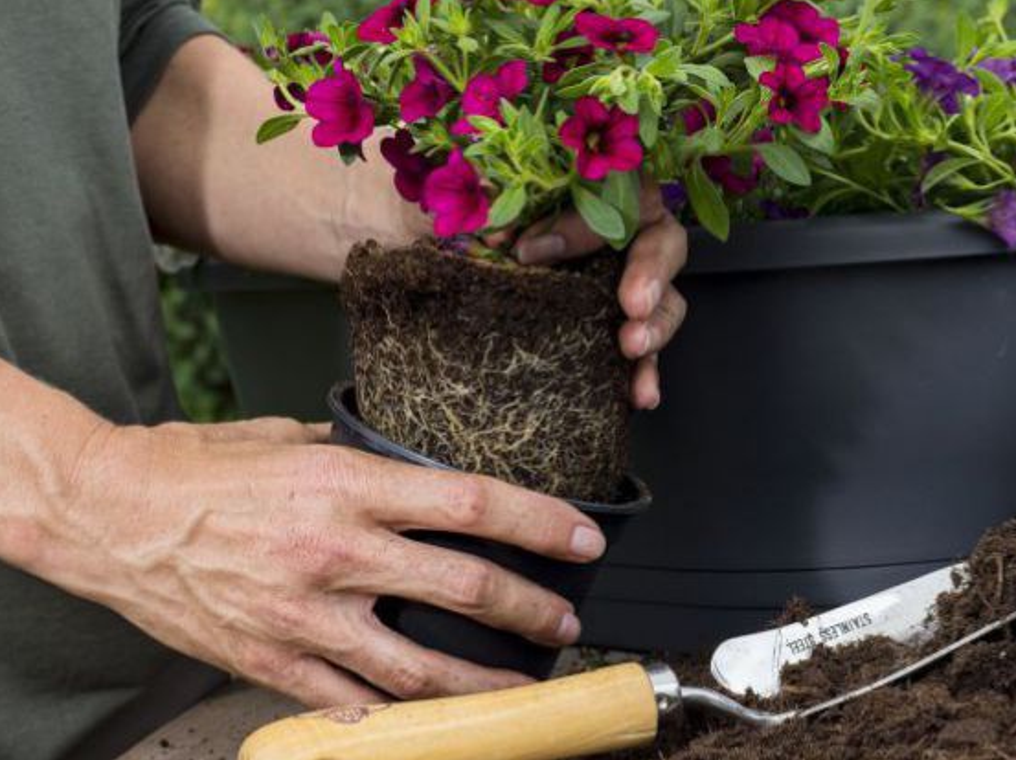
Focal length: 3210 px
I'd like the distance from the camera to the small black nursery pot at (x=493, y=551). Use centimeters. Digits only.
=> 109
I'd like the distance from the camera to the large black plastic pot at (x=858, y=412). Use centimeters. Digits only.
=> 120
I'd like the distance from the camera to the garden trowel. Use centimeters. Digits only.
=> 106
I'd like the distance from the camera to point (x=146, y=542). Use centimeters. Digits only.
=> 108
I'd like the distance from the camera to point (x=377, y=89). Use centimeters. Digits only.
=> 111
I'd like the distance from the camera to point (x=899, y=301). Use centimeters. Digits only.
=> 119
